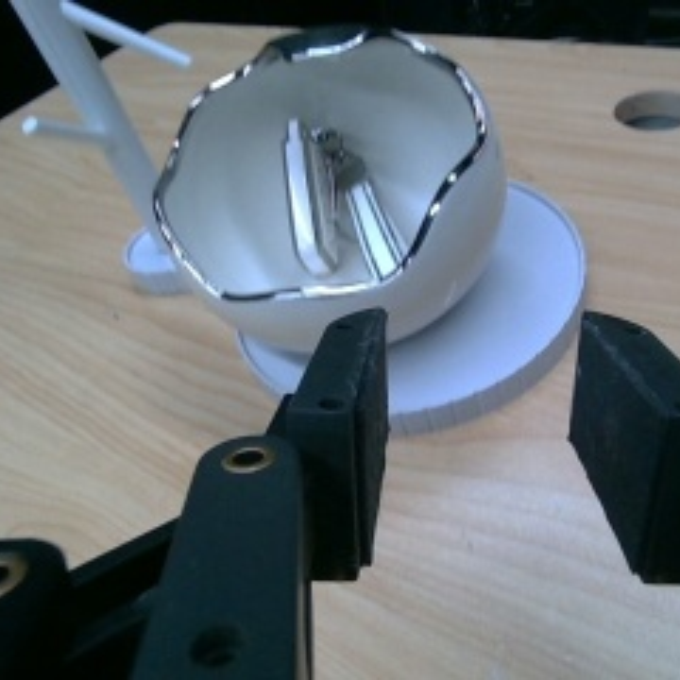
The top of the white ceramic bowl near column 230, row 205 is 116 millimetres above the tabletop.
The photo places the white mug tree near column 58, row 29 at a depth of 258 millimetres.
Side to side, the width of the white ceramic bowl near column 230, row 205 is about 123 millimetres.
